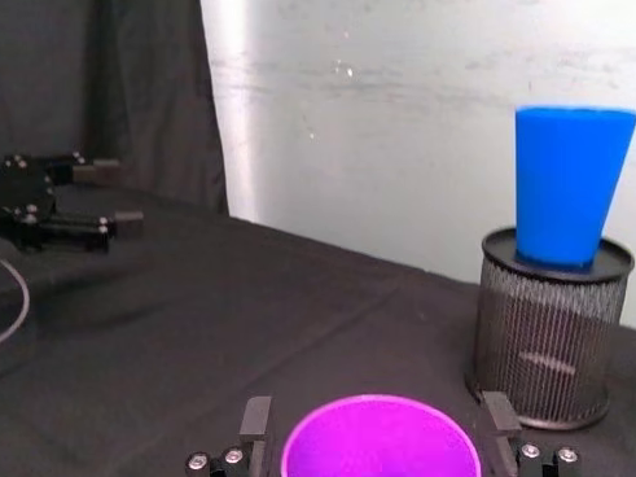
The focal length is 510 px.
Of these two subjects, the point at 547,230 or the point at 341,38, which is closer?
the point at 547,230

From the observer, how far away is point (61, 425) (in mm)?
298

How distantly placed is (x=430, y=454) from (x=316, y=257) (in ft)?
1.30

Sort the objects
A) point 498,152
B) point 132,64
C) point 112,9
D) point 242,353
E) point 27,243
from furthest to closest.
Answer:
1. point 132,64
2. point 112,9
3. point 498,152
4. point 242,353
5. point 27,243

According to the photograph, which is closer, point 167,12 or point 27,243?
point 27,243

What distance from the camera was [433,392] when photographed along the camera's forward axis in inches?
12.74

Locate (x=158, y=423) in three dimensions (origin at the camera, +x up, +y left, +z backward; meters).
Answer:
(-0.108, 0.092, -0.299)

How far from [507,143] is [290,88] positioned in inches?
16.70

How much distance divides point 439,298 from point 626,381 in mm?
161

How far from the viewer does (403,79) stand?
80.4 cm

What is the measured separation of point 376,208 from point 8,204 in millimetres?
649

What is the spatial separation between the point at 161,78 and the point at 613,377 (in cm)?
84.9

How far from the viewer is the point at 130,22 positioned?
0.87 m

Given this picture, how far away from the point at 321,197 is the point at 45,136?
47.1 centimetres

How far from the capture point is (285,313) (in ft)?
1.41

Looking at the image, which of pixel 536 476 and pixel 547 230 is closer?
pixel 536 476

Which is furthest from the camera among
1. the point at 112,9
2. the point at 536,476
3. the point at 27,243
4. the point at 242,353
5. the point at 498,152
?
the point at 112,9

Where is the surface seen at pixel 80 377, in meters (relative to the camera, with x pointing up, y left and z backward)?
(-0.093, 0.157, -0.343)

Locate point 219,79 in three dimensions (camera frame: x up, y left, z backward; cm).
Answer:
(33.1, 20.4, -107.7)

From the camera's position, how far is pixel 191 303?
44.9 centimetres

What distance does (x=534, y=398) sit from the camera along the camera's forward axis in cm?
28.5

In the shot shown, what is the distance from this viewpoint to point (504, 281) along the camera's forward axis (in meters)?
0.28

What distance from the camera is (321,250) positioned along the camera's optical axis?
571 millimetres
